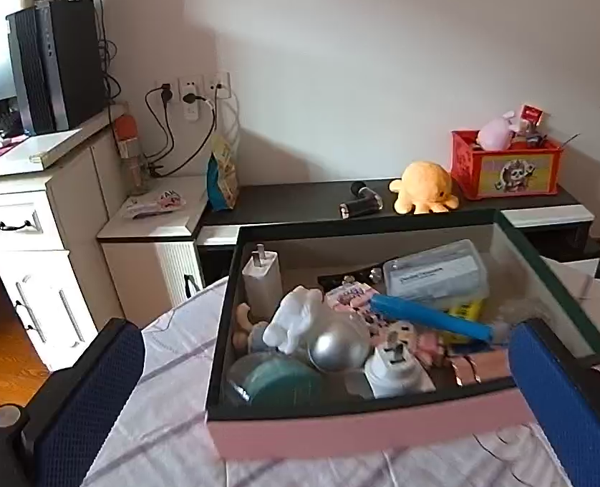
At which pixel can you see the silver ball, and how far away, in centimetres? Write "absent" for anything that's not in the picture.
336,346, 28.8 centimetres

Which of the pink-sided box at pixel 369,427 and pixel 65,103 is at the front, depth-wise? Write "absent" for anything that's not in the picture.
pink-sided box at pixel 369,427

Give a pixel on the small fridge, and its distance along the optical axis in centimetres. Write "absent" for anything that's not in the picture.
absent

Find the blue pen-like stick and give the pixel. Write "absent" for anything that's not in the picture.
433,317

